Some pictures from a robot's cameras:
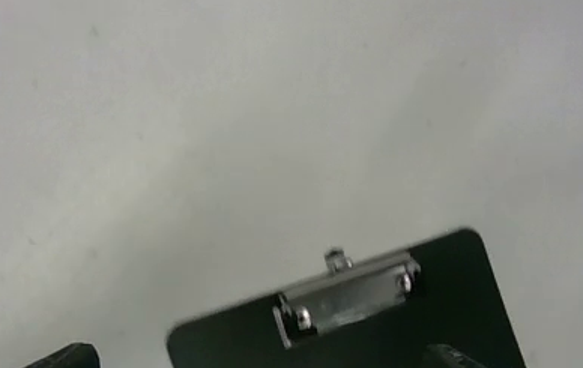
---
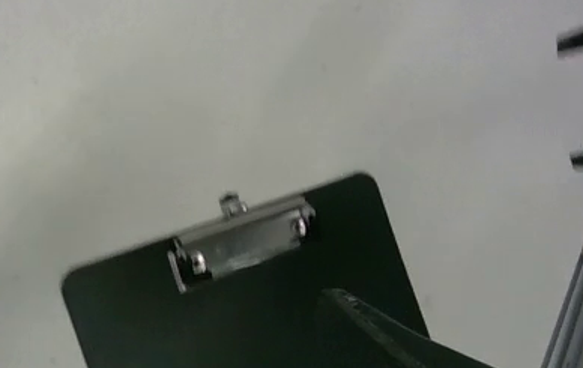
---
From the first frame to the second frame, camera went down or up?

down

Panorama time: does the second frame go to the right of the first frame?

yes

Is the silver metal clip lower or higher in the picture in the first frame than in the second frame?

lower

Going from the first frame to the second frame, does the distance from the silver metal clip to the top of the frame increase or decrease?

decrease

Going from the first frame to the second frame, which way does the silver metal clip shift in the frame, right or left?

left

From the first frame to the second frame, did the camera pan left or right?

right

